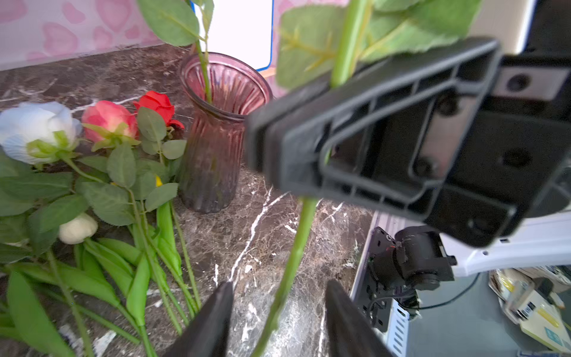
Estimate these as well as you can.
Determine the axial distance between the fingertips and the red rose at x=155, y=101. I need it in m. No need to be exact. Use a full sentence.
The approach depth from the fingertips to the red rose at x=155, y=101 is about 0.32 m.
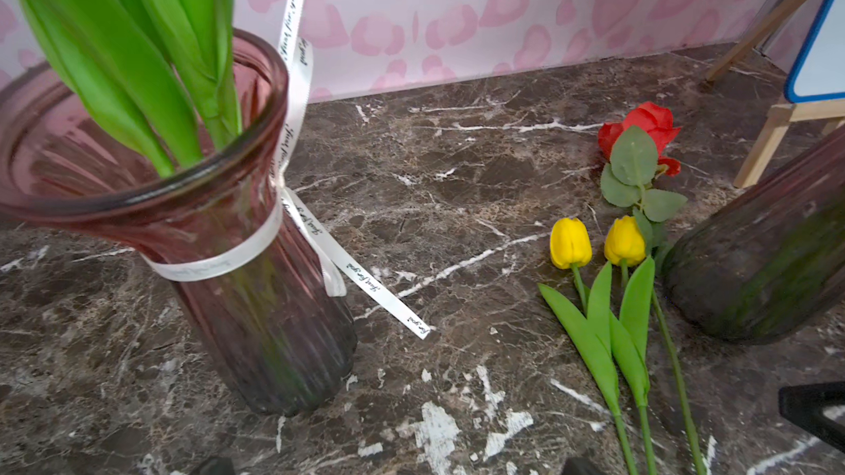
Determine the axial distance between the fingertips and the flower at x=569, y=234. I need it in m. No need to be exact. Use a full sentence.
The approach depth from the fingertips to the flower at x=569, y=234 is about 0.24 m.
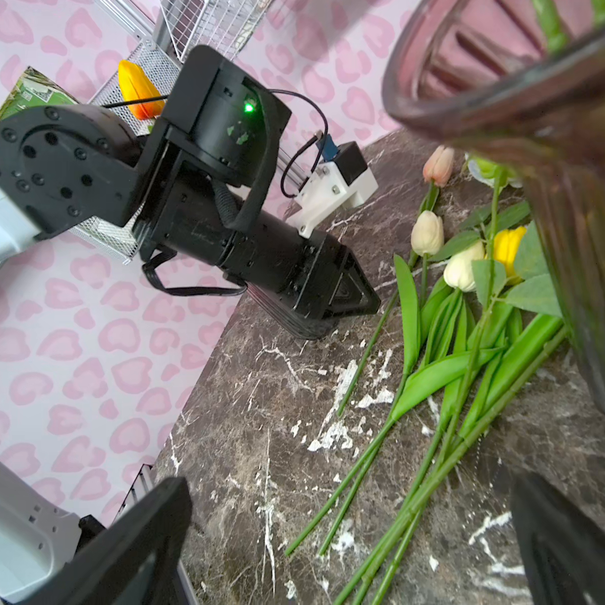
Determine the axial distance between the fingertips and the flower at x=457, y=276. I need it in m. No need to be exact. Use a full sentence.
The approach depth from the fingertips to the flower at x=457, y=276 is about 0.22 m.
